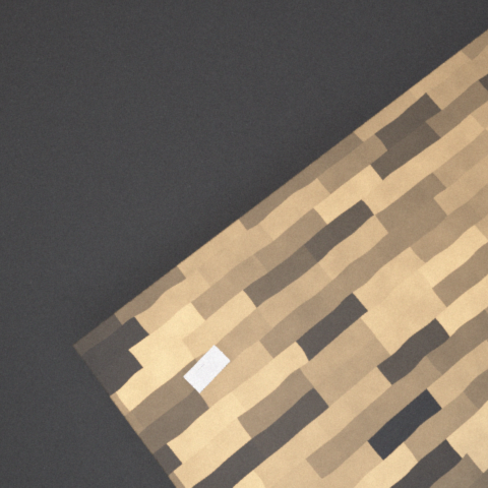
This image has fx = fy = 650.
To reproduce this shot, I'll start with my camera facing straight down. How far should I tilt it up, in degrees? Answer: 12
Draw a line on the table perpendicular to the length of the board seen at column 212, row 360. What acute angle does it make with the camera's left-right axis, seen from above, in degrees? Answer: 42
